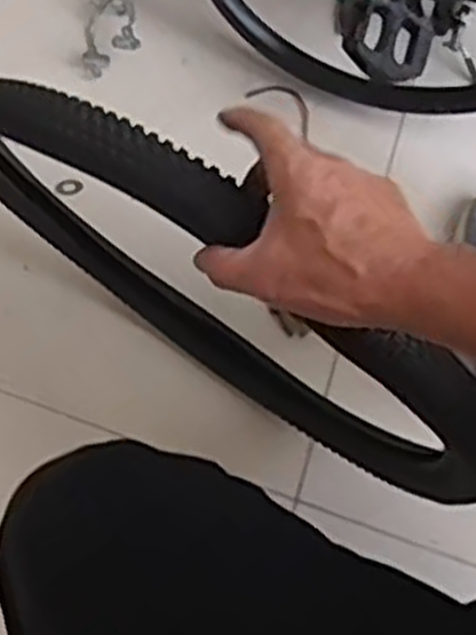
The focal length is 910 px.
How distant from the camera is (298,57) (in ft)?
3.629

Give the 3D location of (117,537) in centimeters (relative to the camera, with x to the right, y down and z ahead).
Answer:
(-6.9, 12.2, 53.2)

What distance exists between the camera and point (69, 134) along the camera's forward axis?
552mm

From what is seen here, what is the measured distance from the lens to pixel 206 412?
1042mm

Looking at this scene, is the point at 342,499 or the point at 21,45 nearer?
the point at 342,499

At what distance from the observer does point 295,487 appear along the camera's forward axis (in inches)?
39.84

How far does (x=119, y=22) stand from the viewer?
3.760ft

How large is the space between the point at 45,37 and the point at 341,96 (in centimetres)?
39.9

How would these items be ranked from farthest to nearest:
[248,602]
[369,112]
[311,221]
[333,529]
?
1. [369,112]
2. [333,529]
3. [248,602]
4. [311,221]

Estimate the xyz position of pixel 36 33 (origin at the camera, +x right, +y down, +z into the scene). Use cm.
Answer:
(-26.8, -37.8, 115.4)

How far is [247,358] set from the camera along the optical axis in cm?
99.8

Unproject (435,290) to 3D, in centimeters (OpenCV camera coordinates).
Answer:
(9.2, -1.4, 44.7)

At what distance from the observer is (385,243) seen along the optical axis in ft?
1.569

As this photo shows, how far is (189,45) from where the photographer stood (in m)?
1.123

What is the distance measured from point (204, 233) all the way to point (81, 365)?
540 mm

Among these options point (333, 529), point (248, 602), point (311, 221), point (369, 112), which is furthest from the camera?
point (369, 112)

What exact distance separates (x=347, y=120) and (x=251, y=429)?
0.397 metres

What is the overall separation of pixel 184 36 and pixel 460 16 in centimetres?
34.1

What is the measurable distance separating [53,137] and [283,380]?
1.634ft

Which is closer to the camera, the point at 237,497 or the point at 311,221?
the point at 311,221

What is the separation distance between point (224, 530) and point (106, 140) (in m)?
0.240

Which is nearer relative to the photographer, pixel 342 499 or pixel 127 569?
pixel 127 569

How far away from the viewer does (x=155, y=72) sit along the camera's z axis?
1142 millimetres
